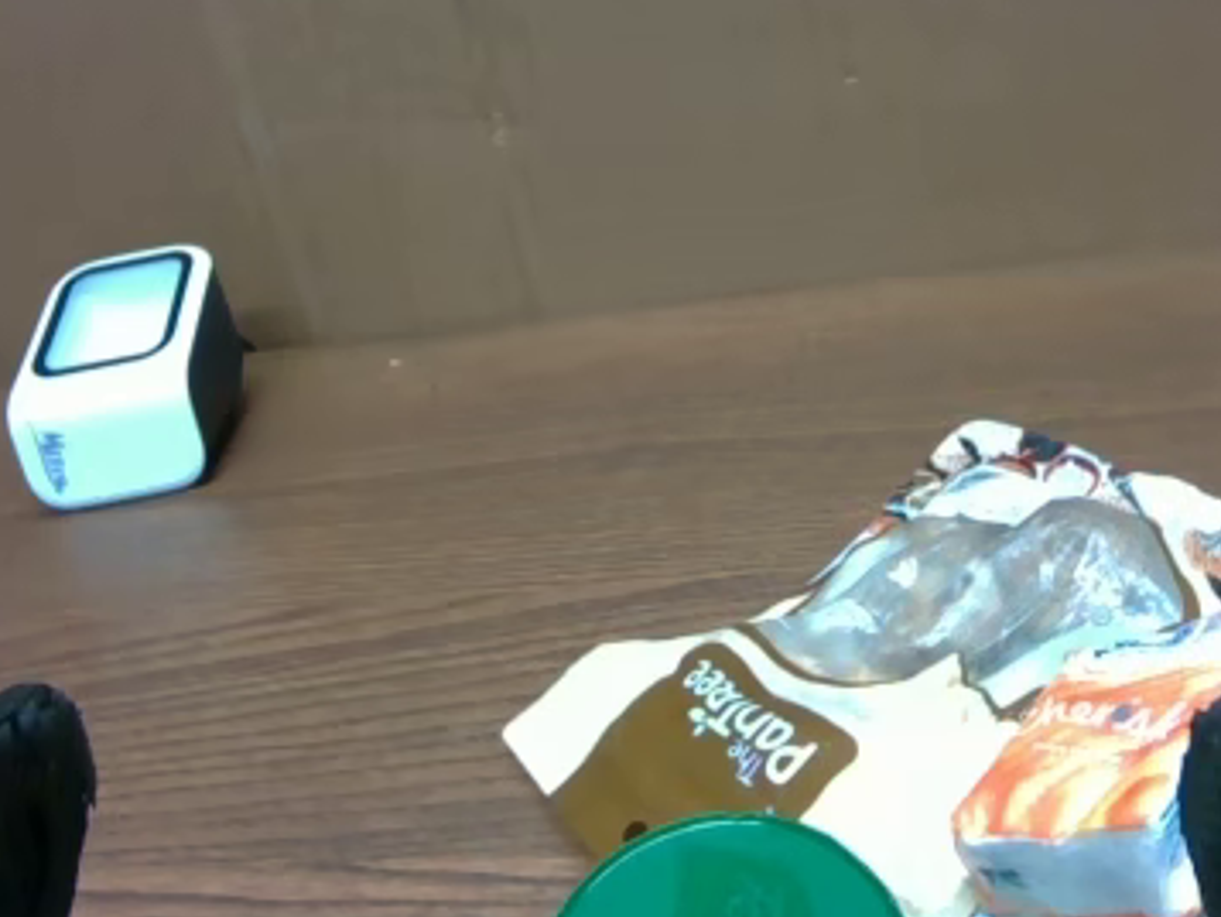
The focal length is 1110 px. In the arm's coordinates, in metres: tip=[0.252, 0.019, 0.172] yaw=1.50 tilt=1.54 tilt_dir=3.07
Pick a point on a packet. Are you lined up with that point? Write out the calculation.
Packet: pixel (822, 716)
Going straight down, the gripper lands: below the image
Offset right in the image: about 0.018 m
Offset up in the image: about 0.149 m
Image right, in the arm's axes = (cos(yaw), sin(yaw)) = (cos(1.50), sin(1.50)) = (0.071, 0.997)
Image up, in the arm's axes = (-sin(yaw), cos(yaw)) = (-0.997, 0.071)
Move = offset right * image right + offset up * image up = 0.018 * (0.071, 0.997) + 0.149 * (-0.997, 0.071) = (-0.147, 0.029) m
Goal = tip + move = (0.252, 0.019) + (-0.147, 0.029) = (0.105, 0.048) m
Length of the move = sqrt((-0.147)^2 + 0.029^2) = 0.150 m
Lined up (within 0.02 m)? 0.150 >= 0.02, so no
